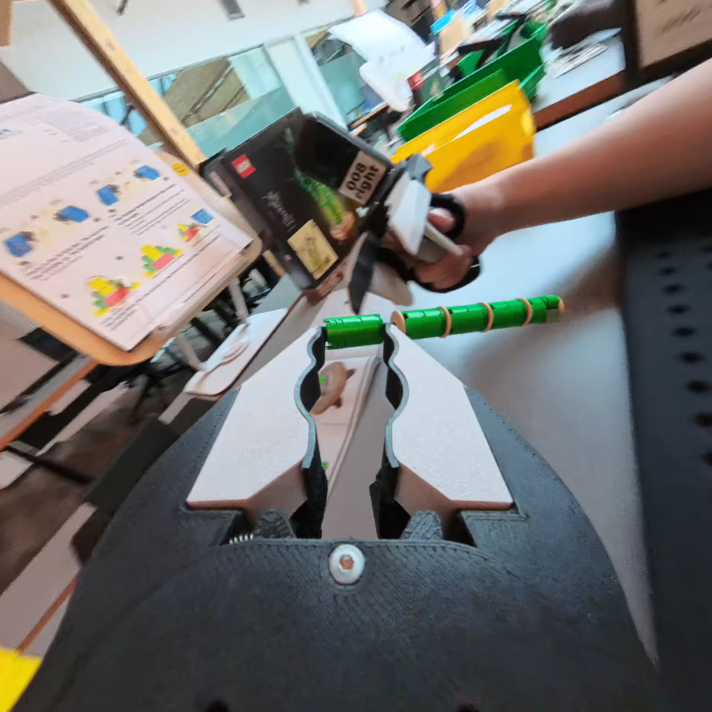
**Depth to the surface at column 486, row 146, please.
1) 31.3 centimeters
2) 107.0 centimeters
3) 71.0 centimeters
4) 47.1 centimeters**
4

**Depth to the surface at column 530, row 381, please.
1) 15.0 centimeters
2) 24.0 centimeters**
2

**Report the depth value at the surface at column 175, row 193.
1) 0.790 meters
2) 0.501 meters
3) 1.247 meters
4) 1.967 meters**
2

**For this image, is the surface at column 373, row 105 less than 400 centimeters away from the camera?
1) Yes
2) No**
2

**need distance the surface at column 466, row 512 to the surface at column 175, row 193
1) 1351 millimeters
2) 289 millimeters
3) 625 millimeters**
3

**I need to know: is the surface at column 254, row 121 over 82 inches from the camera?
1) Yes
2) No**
1

